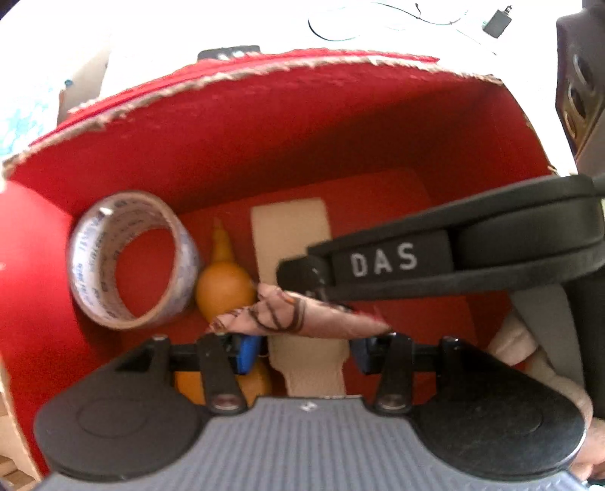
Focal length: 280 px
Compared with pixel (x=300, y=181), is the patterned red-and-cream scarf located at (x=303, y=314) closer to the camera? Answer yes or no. Yes.
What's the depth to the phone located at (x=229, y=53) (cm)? 24.6 cm.
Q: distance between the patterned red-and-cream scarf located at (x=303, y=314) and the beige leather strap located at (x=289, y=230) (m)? 0.097 m.
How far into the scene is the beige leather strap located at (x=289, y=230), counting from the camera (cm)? 18.0 cm.
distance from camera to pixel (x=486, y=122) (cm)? 15.4 cm.
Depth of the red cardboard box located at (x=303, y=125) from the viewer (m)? 0.144 m.
